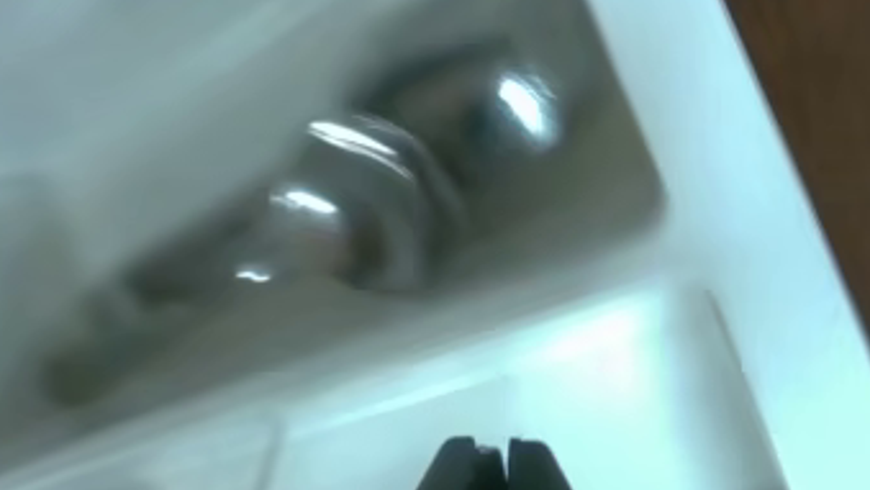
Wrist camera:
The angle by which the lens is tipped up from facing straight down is 33 deg.
